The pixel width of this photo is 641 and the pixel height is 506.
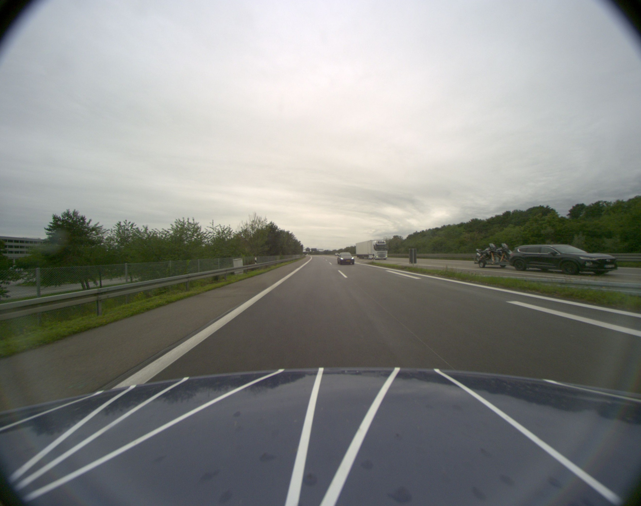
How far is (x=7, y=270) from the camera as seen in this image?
1033 inches

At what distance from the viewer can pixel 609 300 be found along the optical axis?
576 centimetres

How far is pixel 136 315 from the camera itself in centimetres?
645

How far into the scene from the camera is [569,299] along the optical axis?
6.55m

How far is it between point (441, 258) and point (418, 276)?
85.8 feet

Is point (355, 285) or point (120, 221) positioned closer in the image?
point (355, 285)

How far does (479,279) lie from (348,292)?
638cm

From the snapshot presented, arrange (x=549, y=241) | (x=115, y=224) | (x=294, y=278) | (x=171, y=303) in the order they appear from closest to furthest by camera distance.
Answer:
(x=171, y=303)
(x=294, y=278)
(x=549, y=241)
(x=115, y=224)

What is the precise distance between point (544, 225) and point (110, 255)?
187ft

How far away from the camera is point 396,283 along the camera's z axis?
456 inches

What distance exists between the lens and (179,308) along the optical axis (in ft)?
24.6

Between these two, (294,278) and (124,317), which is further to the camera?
(294,278)

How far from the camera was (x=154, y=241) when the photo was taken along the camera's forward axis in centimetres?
2158

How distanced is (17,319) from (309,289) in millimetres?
8103

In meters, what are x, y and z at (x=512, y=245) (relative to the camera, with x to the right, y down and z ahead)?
(23.33, -1.20, 27.50)

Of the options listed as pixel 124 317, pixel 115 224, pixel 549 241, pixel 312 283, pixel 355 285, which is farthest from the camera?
pixel 115 224

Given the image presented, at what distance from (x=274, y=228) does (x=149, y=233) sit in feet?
101

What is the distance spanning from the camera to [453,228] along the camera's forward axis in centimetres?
4754

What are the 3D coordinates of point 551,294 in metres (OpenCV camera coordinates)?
(7.26, 1.23, 7.11)

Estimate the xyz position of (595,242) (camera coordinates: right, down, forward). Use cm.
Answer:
(2380, -112, 1956)

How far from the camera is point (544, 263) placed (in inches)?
529

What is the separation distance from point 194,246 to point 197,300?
54.7 feet

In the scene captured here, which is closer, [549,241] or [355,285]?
[355,285]
